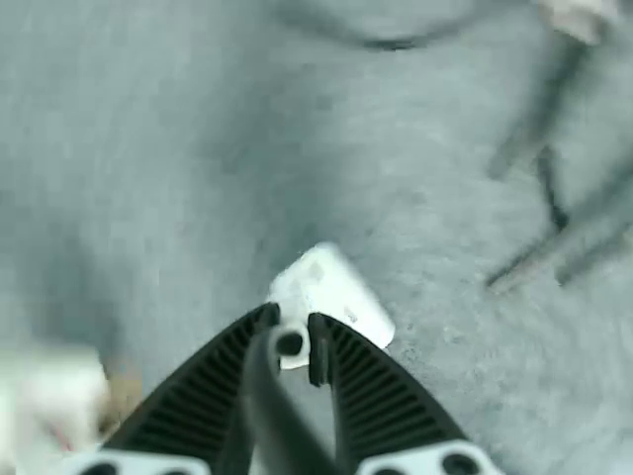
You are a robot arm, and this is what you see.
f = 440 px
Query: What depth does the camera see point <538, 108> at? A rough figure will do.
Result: 18cm
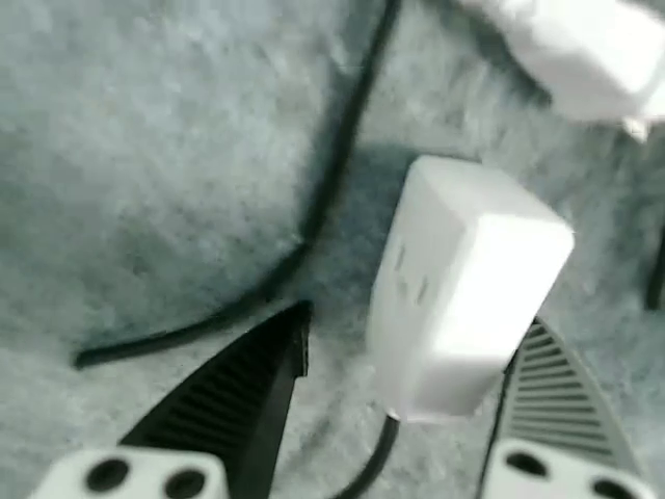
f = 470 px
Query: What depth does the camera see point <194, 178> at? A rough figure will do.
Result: 9cm
